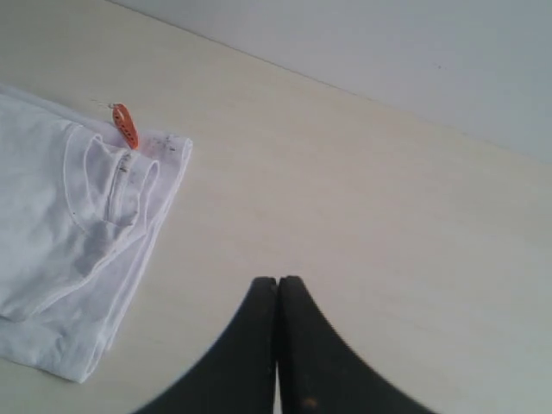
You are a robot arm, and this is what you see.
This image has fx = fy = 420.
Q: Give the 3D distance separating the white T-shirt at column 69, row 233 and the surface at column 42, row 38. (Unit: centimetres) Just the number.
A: 26.5
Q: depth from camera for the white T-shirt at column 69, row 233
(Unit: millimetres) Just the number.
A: 364
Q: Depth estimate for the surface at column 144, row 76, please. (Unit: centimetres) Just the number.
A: 50.0
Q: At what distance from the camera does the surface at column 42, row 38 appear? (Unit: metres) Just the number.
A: 0.494
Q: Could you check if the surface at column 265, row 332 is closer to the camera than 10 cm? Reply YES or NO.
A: YES
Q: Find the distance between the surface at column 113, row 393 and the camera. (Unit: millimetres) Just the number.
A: 313
